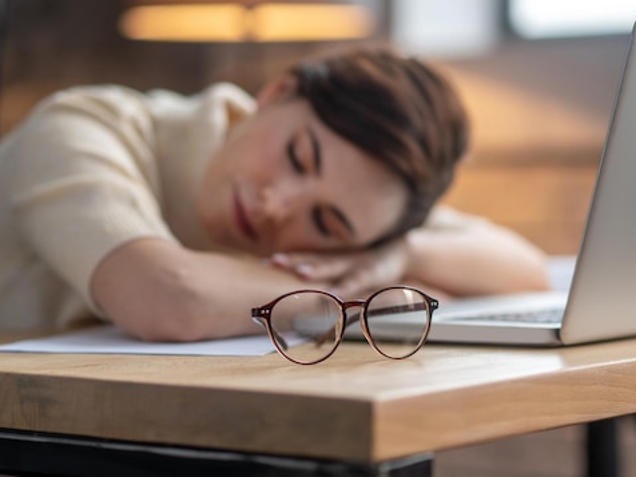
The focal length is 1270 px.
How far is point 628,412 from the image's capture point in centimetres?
79

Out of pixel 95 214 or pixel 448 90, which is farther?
pixel 448 90

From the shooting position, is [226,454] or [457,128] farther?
[457,128]

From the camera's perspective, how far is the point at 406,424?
64 cm

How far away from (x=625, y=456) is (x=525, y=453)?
202 mm

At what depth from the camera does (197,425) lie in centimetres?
68

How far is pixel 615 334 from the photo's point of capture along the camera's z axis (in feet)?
3.06

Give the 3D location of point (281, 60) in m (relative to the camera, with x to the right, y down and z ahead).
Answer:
(-0.08, -0.39, 2.79)

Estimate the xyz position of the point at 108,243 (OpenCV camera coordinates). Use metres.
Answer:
(-0.18, 0.00, 1.09)

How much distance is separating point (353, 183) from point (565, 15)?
1420 millimetres

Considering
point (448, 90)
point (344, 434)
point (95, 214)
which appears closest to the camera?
point (344, 434)

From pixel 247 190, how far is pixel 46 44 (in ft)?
6.33

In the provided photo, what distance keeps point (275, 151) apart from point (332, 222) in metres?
0.09

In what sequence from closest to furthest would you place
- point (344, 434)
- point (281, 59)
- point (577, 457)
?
point (344, 434), point (577, 457), point (281, 59)

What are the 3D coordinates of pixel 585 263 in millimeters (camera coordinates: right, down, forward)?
(182, 17, 864)

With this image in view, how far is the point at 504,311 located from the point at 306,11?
4.91 ft

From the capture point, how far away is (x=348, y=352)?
902 millimetres

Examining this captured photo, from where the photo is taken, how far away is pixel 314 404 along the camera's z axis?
638 mm

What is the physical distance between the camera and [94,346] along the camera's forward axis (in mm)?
962

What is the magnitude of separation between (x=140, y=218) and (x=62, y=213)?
0.25 feet

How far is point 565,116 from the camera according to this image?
240cm

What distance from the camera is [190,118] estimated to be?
5.01 ft

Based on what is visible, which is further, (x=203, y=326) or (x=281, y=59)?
(x=281, y=59)
